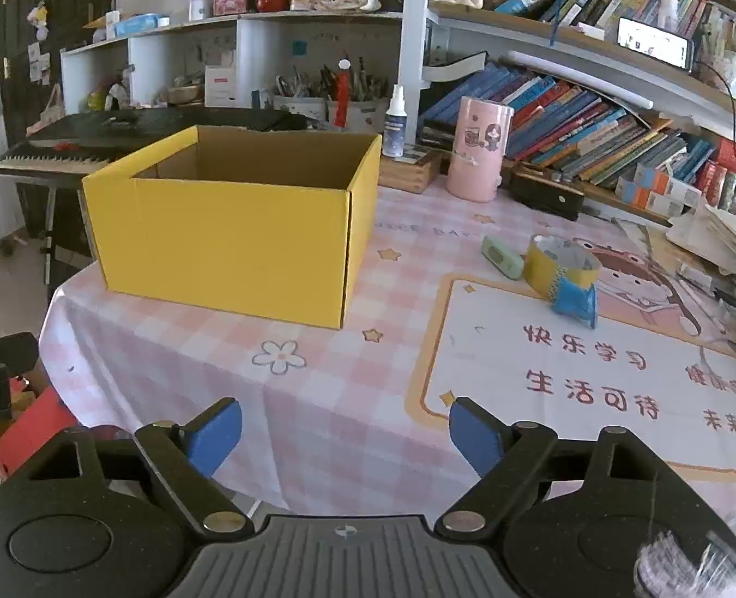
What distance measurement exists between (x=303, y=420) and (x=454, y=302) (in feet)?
0.600

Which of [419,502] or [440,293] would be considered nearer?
[419,502]

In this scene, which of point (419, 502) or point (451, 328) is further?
point (451, 328)

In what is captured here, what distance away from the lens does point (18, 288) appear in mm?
1465

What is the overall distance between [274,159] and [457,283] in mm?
257

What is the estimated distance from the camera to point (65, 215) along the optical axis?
1.613m

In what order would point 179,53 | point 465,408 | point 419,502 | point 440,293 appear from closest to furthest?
point 465,408 < point 419,502 < point 440,293 < point 179,53

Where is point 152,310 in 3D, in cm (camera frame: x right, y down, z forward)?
(-18.9, 0.9, 32.4)

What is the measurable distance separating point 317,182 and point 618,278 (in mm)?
408

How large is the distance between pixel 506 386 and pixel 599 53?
2.310ft

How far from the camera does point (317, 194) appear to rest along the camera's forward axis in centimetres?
26.5

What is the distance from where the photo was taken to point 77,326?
34.5 cm

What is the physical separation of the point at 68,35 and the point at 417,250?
5.896 feet

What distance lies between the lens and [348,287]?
0.328m

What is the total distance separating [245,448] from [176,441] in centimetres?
26.5

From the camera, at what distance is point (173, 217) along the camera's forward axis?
0.939ft

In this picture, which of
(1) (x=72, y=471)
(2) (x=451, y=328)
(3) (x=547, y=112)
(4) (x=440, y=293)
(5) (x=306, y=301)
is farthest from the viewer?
(3) (x=547, y=112)

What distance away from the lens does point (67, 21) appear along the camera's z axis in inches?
41.58

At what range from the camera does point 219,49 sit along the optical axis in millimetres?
1004

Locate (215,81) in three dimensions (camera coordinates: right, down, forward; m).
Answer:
(-0.376, -0.551, 0.871)

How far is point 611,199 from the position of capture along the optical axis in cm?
65.8

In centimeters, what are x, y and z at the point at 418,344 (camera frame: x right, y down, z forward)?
(4.1, 3.6, 32.5)
